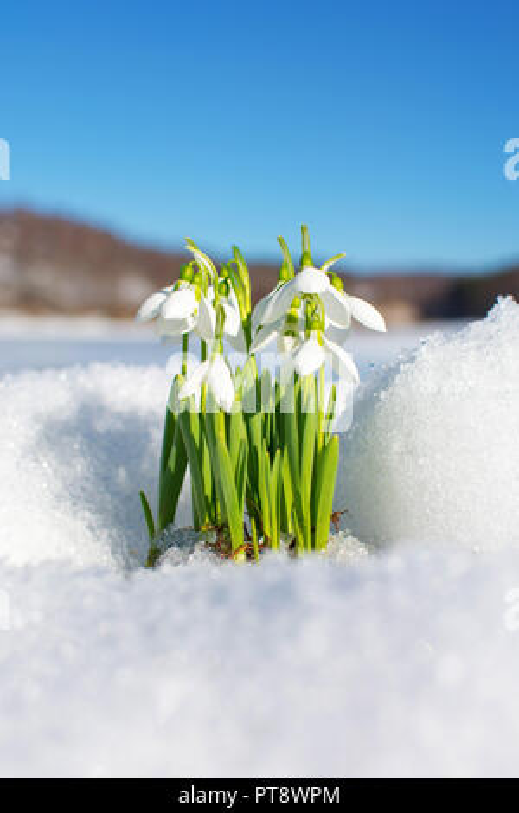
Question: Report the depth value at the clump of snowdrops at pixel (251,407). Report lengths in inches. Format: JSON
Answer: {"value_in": 17.0}

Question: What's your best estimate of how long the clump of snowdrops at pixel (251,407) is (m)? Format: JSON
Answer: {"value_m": 0.132}

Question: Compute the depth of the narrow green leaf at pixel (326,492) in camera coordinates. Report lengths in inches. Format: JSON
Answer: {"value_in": 17.1}

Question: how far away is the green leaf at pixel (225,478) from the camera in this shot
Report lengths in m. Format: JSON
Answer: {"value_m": 0.424}

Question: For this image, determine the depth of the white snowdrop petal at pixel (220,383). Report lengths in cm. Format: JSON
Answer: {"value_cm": 40.0}

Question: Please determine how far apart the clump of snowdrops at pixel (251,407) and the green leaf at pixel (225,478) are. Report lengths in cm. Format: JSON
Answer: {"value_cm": 3.2}

